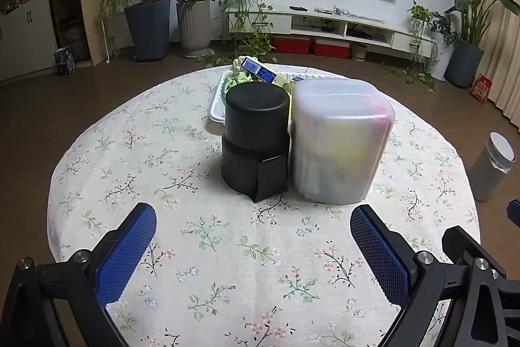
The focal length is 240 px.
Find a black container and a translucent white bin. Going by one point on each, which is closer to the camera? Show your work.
Black container: pixel (257, 138), depth ≈ 23.9 cm
Translucent white bin: pixel (342, 119), depth ≈ 20.6 cm
Depths: 20.6 < 23.9
Answer: translucent white bin
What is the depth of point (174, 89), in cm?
49.2
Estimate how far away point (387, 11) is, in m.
1.827
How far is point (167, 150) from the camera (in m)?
0.339
